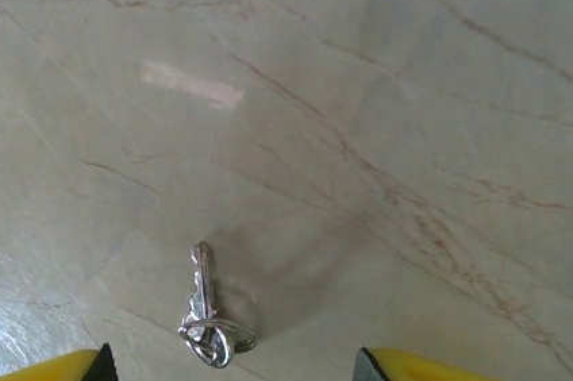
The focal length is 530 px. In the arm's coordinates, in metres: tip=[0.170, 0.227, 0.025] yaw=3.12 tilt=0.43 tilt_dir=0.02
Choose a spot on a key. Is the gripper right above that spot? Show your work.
Key: pixel (207, 309)
Where the gripper would land: (267, 314)
Gap right in the image ≈ -0.013 m
Gap up in the image ≈ -0.003 m
Image right, in the arm's axes = (cos(yaw), sin(yaw)) = (cos(3.12), sin(3.12)) = (-1.000, 0.022)
Image up, in the arm's axes = (-sin(yaw), cos(yaw)) = (-0.022, -1.000)
Move = gap right * image right + gap up * image up = -0.013 * (-1.000, 0.022) + (-0.003) * (-0.022, -1.000) = (0.013, 0.003) m
Target = tip + move = (0.170, 0.227) + (0.013, 0.003) = (0.183, 0.230) m
Length of the move = sqrt(0.013^2 + 0.003^2) = 0.013 m
Lined up (within 0.02 m)? 0.013 < 0.02, so yes
